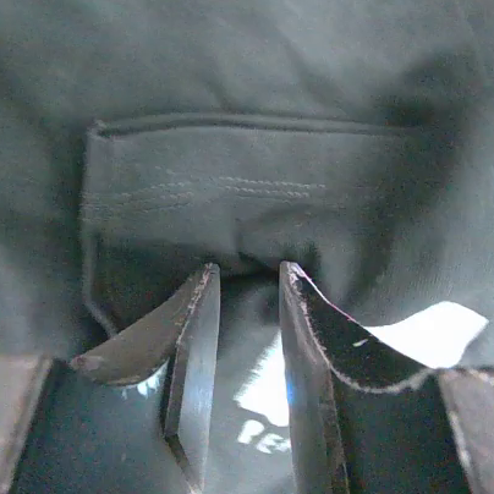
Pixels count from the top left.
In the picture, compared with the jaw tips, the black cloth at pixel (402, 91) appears higher.
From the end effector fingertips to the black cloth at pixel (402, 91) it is 2.9 in.
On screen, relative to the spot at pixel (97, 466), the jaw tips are higher.
